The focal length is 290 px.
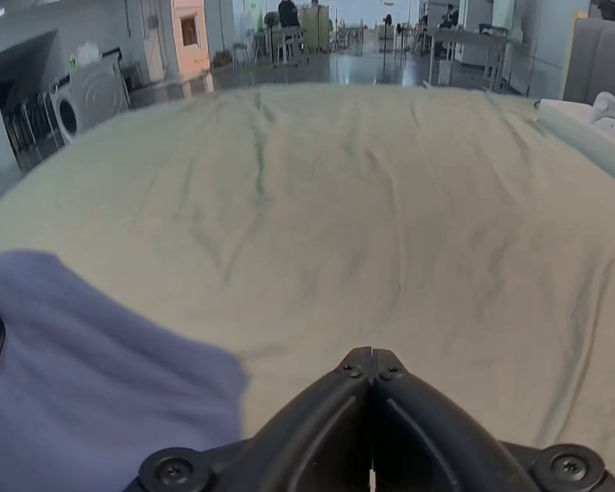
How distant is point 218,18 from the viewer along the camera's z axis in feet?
17.28

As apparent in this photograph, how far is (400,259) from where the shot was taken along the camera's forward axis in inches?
9.83

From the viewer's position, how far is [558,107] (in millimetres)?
422

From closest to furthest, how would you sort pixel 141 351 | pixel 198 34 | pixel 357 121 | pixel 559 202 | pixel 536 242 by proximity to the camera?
1. pixel 141 351
2. pixel 536 242
3. pixel 559 202
4. pixel 357 121
5. pixel 198 34

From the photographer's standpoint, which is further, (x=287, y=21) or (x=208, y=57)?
(x=208, y=57)

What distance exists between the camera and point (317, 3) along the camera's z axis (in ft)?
15.91

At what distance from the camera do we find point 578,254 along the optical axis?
20.9 cm

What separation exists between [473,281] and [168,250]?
30.8 cm

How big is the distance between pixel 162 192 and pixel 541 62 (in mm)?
3597

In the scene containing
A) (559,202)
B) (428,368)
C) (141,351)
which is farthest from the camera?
(559,202)

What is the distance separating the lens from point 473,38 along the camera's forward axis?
6.991ft

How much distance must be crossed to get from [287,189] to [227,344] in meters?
0.21

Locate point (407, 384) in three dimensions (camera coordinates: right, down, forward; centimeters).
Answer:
(2.8, 4.2, 7.6)

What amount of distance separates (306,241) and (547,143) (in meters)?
0.53

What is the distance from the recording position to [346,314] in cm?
21.7

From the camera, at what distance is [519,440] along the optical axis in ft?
0.39

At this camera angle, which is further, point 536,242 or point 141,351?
point 536,242

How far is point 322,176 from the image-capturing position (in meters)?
0.37

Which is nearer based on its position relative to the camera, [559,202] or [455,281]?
[455,281]

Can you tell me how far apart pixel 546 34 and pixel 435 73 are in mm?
1502

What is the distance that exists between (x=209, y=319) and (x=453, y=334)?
0.633ft

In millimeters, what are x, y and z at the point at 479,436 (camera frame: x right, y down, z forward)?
(38, 47, 50)

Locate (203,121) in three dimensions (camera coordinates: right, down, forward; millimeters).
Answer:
(-273, -304, 659)
